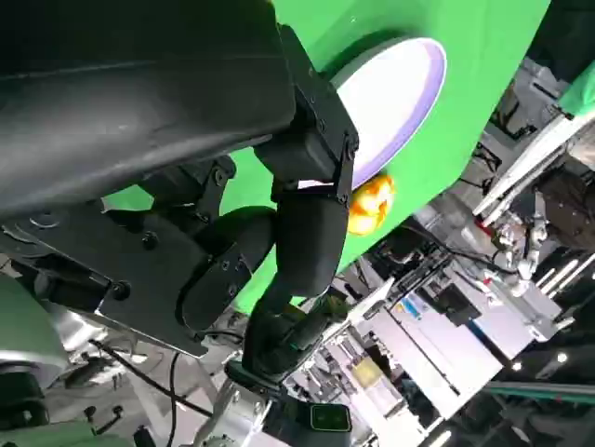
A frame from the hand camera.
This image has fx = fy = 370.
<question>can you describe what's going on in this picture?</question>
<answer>a black robotic hand or gripper reaches across the view in what looks like a busy workshop or lab. near it there's a table surface with a round dish and a small item on it. the background is cluttered with equipment, cables and lights, and the view is tilted.</answer>
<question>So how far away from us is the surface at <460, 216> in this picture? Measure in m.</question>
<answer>2.55m</answer>
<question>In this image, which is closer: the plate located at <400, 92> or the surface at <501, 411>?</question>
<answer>the plate located at <400, 92></answer>
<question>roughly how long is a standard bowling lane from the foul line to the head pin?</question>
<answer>it's about 18.3 metres, or 60 feet.</answer>
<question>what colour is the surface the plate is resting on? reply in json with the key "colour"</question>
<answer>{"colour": "green"}</answer>
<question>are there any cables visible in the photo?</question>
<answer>yes, there are some cables in view.</answer>
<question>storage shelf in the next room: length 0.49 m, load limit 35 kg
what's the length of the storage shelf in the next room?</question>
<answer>the storage shelf is 0.49 m long.</answer>
